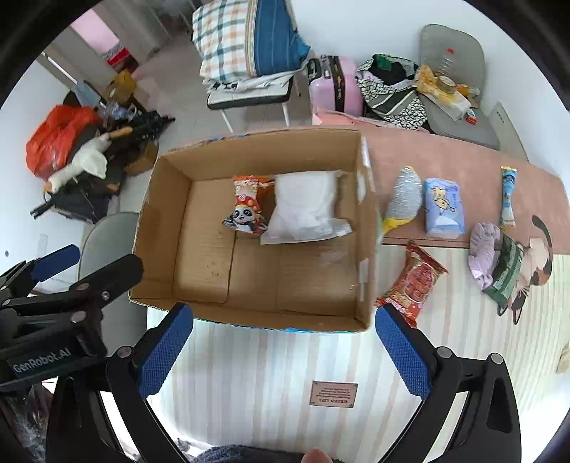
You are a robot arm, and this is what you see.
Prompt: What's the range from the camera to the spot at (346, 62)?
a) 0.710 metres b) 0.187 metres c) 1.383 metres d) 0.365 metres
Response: a) 0.710 metres

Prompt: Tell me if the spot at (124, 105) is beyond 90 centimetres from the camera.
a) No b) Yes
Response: b) Yes

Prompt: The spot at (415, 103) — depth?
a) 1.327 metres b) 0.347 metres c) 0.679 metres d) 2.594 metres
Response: c) 0.679 metres

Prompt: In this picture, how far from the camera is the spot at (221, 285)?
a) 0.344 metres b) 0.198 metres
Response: a) 0.344 metres

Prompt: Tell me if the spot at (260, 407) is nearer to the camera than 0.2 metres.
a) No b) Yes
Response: a) No

